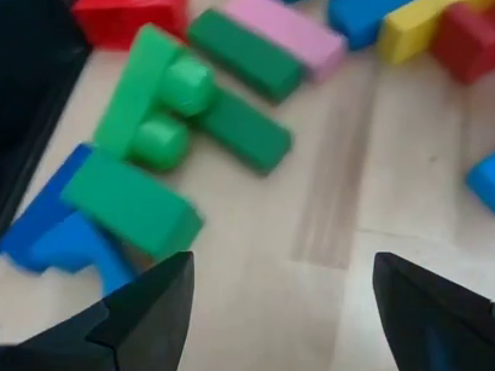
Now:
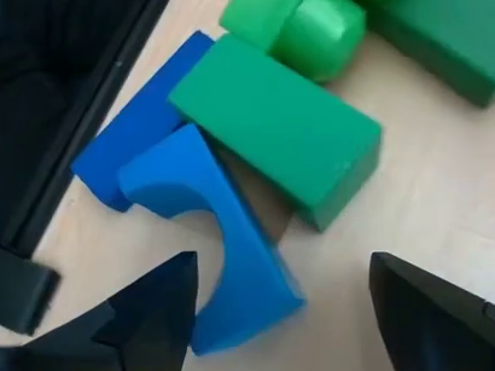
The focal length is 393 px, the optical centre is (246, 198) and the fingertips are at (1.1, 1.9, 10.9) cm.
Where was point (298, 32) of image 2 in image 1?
[142, 142]
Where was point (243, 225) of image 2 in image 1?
[116, 271]
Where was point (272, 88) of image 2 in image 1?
[125, 183]
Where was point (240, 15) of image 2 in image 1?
[105, 134]
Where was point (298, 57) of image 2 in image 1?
[146, 156]
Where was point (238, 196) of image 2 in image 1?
[114, 253]
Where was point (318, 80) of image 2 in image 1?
[161, 170]
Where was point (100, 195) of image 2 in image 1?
[22, 262]
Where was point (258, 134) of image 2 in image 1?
[120, 213]
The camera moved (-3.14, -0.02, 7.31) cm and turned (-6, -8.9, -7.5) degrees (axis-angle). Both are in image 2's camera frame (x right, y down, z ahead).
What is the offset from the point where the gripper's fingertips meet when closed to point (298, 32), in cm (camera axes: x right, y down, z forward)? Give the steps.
In image 1: (142, 142)
Lens distortion: small
Without the rotation = (142, 142) rotated by (6, 8.9, 7.5) degrees = (214, 92)
Disparity in x = 214 - 298 = -84 px
Pixels from centre = 214 - 246 = -32 px
Depth = (focal length * move right - pixels from centre * move ahead) / disparity = (393 * (-3.14) - (-32) * 7.31) / (-84) = (-1234.02 - (-233.92)) / (-84) = -1000.1 / (-84) = 11.9 cm
Right of the camera = (x - centre x) * depth / focal length = (298 - 246) * 11.9 / 393 = 1.6 cm
Down from the camera = (y - centre y) * depth / focal length = (32 - 198) * 11.9 / 393 = -5.0 cm
Offset = (right, down, depth) - fingertips = (1.6, -5.0, 11.9) - (1.1, 1.9, 10.9) = (0.5, -6.9, 1.0) cm
Is that point where the fingertips would close? no
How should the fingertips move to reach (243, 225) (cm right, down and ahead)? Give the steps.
In image 1: (116, 271)
Lens distortion: small
Without the rotation = (116, 271) rotated by (6, 8.9, 7.5) degrees = (177, 214)
Disparity in x = 177 - 243 = -66 px
Pixels from centre = 177 - 246 = -69 px
Depth = (focal length * move right - pixels from centre * move ahead) / disparity = (393 * (-3.14) - (-69) * 7.31) / (-66) = (-1234.02 - (-504.39)) / (-66) = -729.63 / (-66) = 11.1 cm
Right of the camera = (x - centre x) * depth / focal length = (243 - 246) * 11.1 / 393 = -0.1 cm
Down from the camera = (y - centre y) * depth / focal length = (225 - 198) * 11.1 / 393 = 0.8 cm
Offset = (right, down, depth) - fingertips = (-0.1, 0.8, 11.1) - (1.1, 1.9, 10.9) = (-1.2, -1.1, 0.2) cm
Is that point where the fingertips would close? yes
